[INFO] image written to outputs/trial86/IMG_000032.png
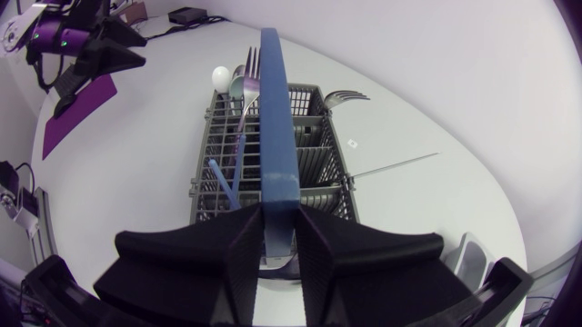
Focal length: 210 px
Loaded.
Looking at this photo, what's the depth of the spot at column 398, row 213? 11.8in
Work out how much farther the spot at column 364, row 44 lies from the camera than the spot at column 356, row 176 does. 6.2in
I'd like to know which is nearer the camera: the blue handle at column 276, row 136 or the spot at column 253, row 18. The blue handle at column 276, row 136
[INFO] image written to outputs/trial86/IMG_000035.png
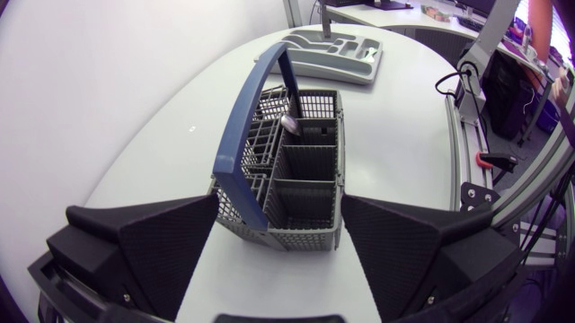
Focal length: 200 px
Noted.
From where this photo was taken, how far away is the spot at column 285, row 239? 8.3in
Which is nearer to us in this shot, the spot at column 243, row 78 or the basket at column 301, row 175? The basket at column 301, row 175
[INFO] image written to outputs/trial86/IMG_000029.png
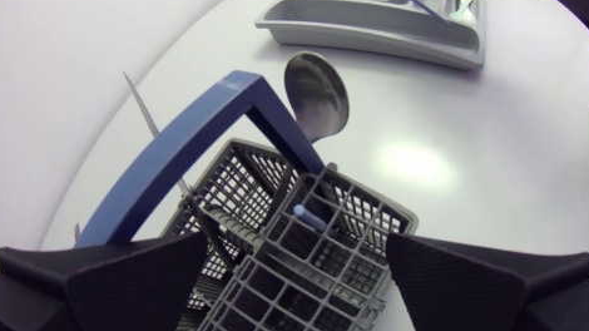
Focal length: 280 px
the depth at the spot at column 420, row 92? 13.0in
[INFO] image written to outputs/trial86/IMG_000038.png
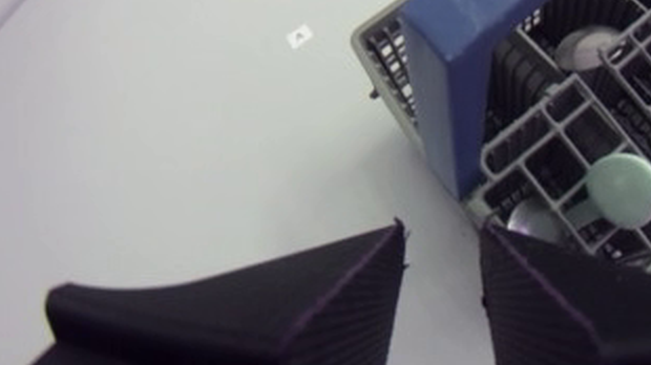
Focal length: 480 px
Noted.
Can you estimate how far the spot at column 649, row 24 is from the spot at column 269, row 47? 10.9in
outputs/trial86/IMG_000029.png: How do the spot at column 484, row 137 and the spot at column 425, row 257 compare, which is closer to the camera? The spot at column 425, row 257
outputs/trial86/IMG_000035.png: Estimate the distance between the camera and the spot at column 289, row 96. 12.3in
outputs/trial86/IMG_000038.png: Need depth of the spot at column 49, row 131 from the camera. 17.3in
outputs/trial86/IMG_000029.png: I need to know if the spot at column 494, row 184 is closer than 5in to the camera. No
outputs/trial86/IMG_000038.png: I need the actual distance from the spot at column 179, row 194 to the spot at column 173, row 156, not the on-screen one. 1.3in
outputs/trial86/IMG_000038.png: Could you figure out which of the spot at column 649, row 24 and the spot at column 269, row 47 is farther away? The spot at column 269, row 47
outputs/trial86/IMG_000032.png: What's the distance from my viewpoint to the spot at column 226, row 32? 27.1in
